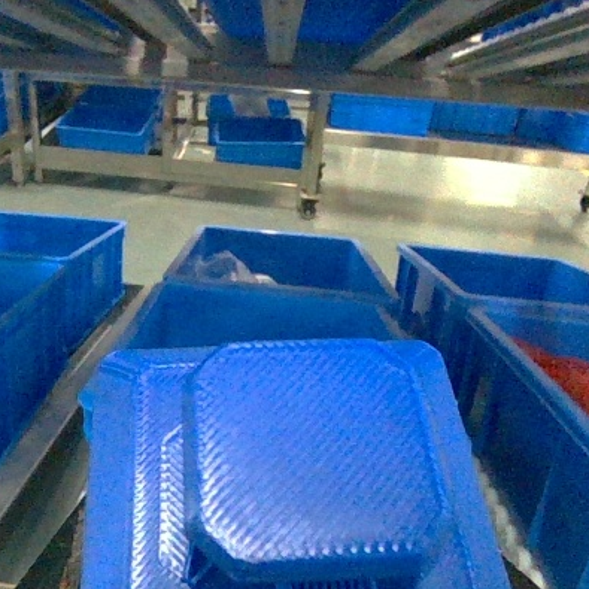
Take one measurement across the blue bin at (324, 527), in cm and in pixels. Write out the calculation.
Actual size ~ 4.4 cm
Edges: (87, 527), (489, 527)
Apparent size = 489 - 87 = 402 px
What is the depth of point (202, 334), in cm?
89.0
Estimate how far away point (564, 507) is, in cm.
54.7
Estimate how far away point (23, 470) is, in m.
0.65
